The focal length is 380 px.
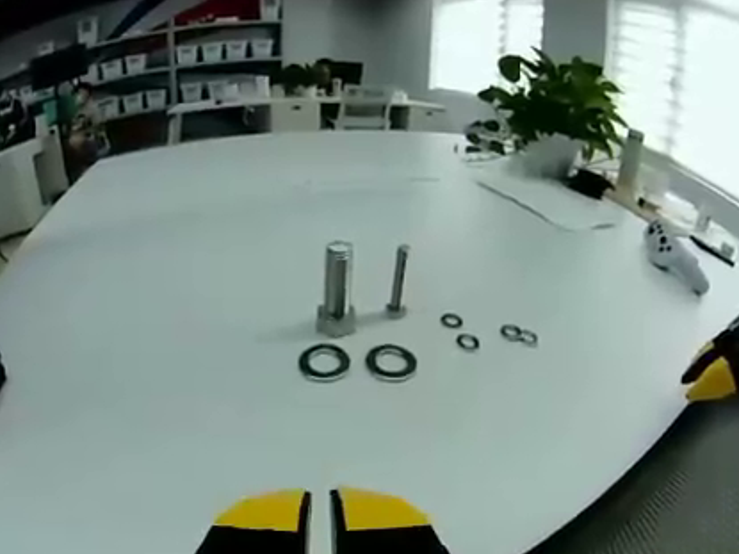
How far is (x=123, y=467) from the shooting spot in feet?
0.53

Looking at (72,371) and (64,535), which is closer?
(64,535)

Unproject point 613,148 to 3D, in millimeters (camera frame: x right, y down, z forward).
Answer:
(815, -441, 1000)

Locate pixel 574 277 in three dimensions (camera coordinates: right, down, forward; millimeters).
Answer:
(253, -7, 415)

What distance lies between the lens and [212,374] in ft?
0.77

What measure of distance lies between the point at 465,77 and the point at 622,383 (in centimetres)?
370.5

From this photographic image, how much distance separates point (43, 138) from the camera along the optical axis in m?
2.44

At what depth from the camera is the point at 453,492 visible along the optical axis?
176mm

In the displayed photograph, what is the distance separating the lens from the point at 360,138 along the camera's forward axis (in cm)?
105.7

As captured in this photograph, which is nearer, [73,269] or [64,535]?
[64,535]

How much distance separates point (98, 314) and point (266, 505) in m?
0.30

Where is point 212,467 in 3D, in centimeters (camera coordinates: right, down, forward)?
(-8.5, 10.4, 17.5)

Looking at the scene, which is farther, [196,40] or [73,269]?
[196,40]

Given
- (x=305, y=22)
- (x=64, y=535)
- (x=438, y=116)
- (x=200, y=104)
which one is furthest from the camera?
(x=305, y=22)

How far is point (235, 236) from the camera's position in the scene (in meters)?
0.43

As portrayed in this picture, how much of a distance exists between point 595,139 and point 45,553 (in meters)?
1.25

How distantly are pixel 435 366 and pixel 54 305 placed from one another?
373mm

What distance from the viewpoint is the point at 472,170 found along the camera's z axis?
821 millimetres

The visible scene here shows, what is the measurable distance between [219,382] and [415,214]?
0.37 metres

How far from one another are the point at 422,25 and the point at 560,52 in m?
1.91

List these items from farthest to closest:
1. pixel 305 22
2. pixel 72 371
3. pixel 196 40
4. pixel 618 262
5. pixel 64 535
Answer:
1. pixel 305 22
2. pixel 196 40
3. pixel 618 262
4. pixel 72 371
5. pixel 64 535

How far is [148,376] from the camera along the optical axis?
22.5 centimetres

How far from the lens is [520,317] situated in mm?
326
